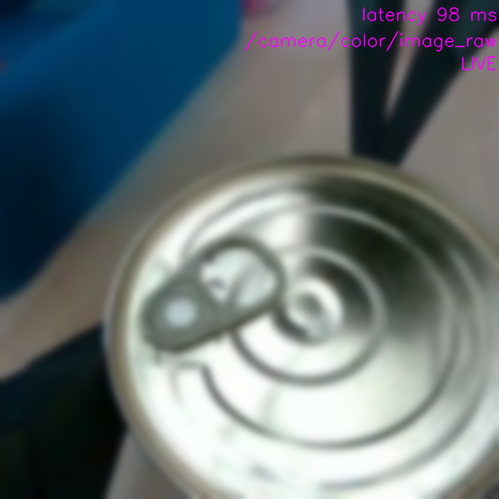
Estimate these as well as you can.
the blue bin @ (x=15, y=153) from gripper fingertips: 10.5 cm.
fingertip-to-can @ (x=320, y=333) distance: 2.7 cm.
